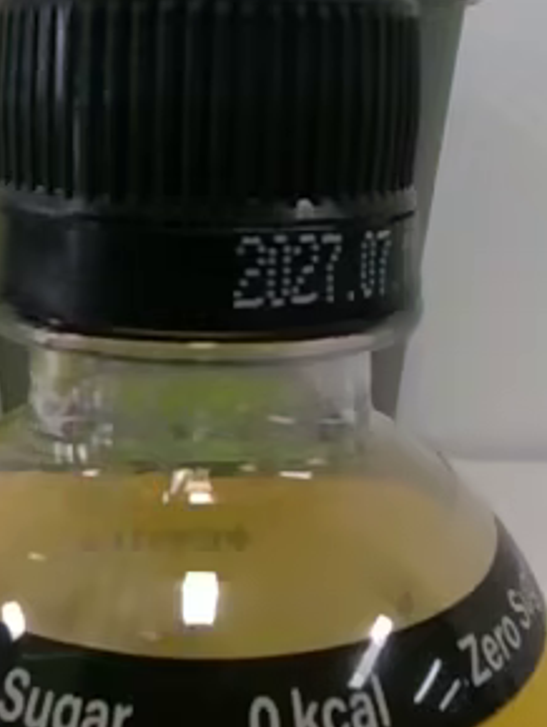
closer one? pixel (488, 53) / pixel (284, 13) pixel (284, 13)
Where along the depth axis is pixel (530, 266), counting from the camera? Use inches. 20.7 inches
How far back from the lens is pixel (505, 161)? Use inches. 19.9 inches
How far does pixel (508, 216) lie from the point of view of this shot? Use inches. 20.3 inches
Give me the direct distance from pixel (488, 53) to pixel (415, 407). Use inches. 7.3 inches
